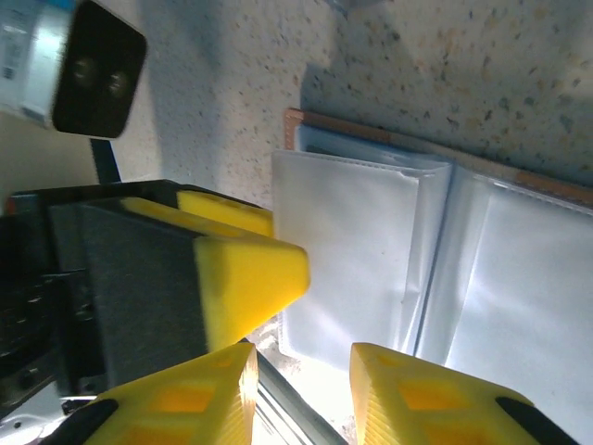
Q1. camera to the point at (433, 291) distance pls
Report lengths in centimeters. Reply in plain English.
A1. Along the camera's viewing axis, the point at (433, 291) is 11.7 cm out.

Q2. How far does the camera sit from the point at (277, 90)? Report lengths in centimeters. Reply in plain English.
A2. The z-distance from the camera to the point at (277, 90) is 17.1 cm.

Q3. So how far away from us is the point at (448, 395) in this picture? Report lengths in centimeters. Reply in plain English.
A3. The point at (448, 395) is at a depth of 6.8 cm.

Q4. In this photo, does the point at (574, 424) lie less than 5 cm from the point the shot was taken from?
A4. No

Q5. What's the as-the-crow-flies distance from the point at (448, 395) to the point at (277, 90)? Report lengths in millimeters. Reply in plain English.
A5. From the point at (448, 395) to the point at (277, 90) it is 146 mm.

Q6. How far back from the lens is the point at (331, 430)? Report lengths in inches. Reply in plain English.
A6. The camera sees the point at (331, 430) at a depth of 9.3 in.

